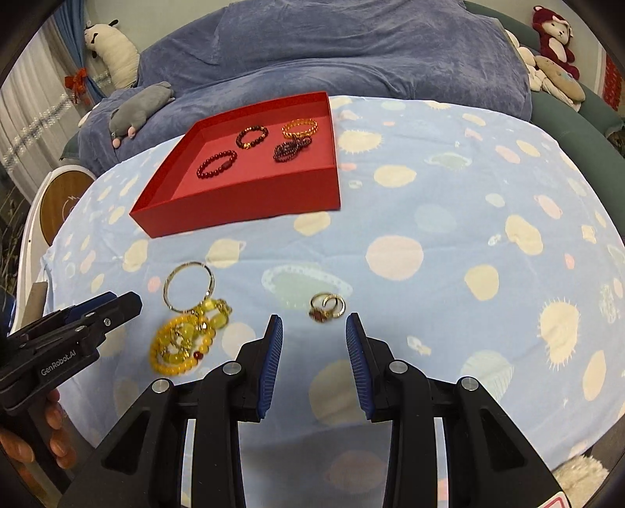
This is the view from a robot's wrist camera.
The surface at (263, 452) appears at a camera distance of 4.9 in.
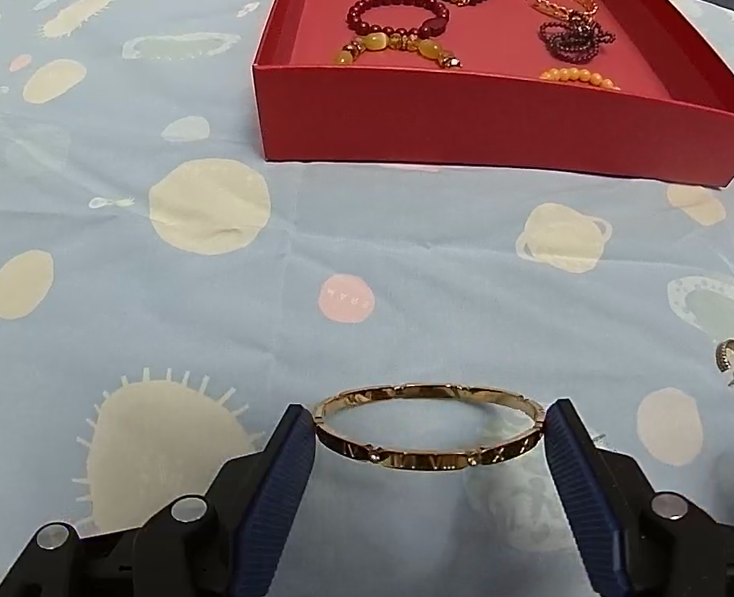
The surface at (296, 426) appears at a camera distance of 4.5 in.
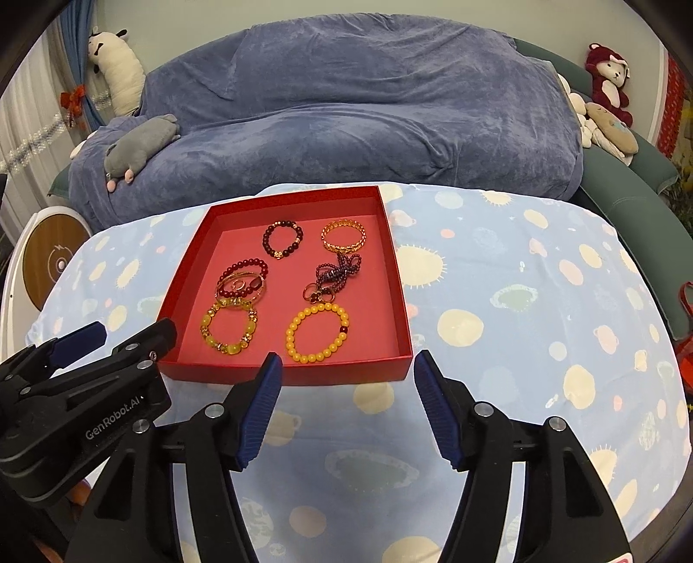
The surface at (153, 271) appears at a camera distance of 13.3 in.
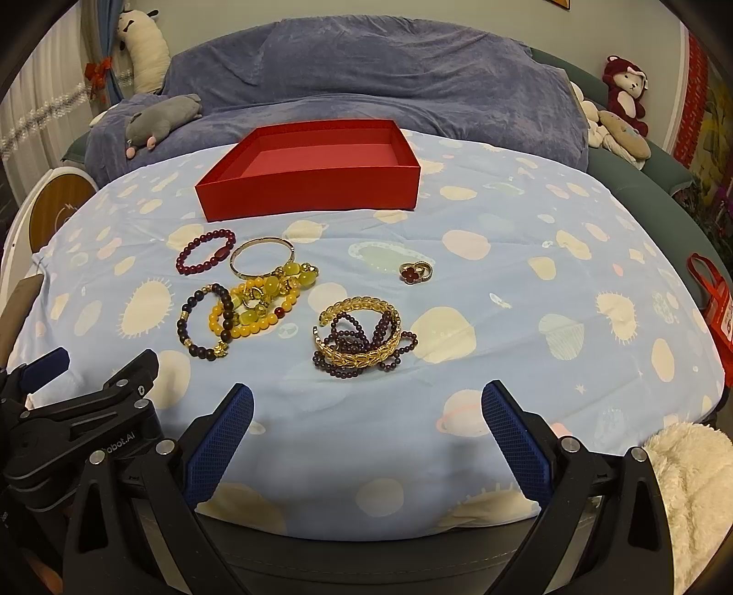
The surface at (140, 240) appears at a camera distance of 10.6 in.
